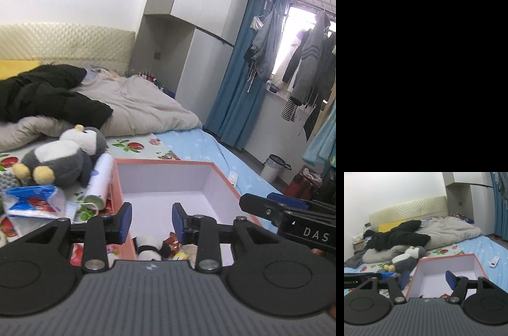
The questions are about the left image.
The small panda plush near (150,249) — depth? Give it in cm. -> 35.8 centimetres
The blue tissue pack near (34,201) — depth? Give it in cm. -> 35.7 centimetres
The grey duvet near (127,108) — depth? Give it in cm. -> 82.9 centimetres
